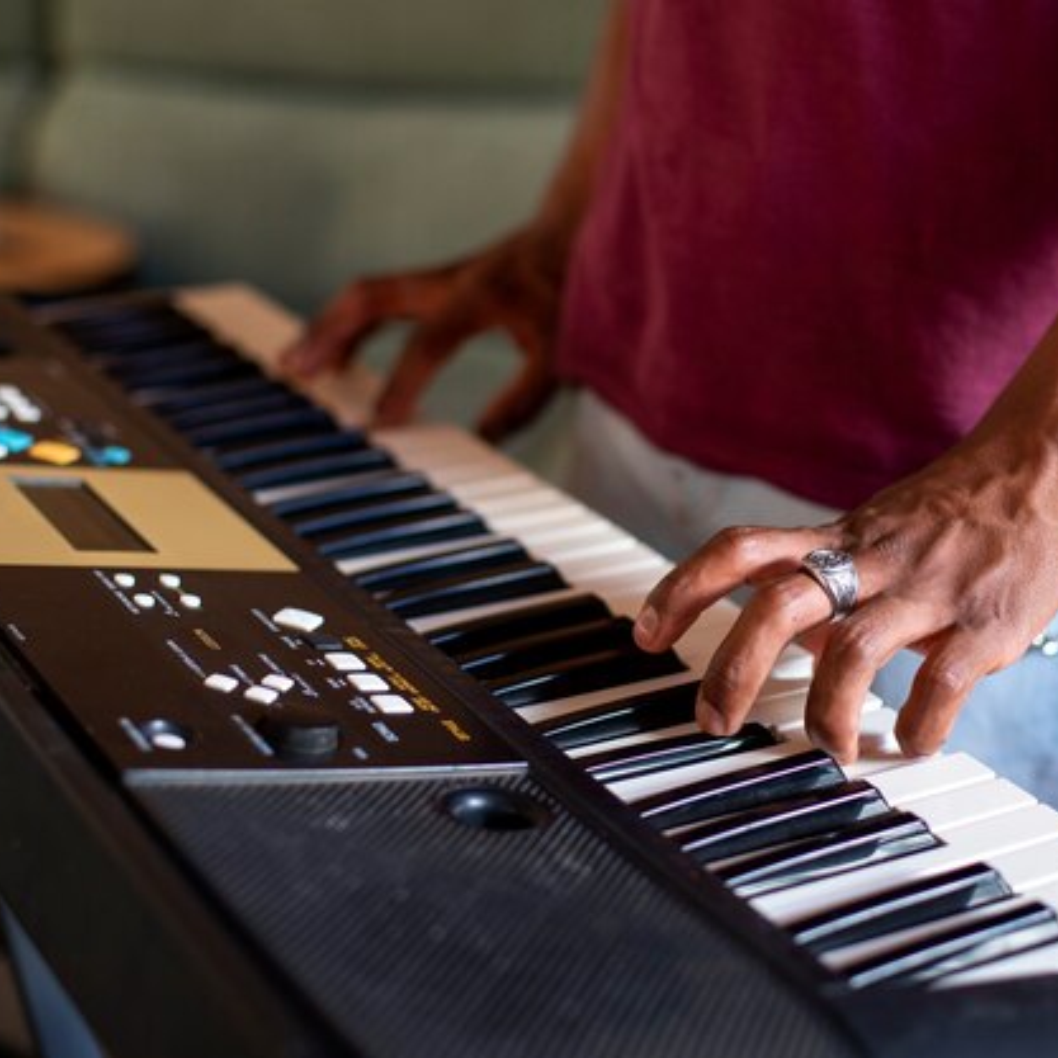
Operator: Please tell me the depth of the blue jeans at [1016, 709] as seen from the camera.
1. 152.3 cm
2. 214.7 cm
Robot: 1.
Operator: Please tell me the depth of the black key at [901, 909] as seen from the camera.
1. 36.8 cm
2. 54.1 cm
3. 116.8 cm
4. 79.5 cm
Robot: 3.
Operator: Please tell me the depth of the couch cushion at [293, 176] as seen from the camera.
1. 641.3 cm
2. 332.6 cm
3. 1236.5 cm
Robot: 2.
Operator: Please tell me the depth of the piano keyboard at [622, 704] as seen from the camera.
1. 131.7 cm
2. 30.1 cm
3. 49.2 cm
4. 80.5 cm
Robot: 1.
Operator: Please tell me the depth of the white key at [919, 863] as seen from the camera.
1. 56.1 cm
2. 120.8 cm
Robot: 2.
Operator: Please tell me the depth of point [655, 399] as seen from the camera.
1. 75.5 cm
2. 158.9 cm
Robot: 2.
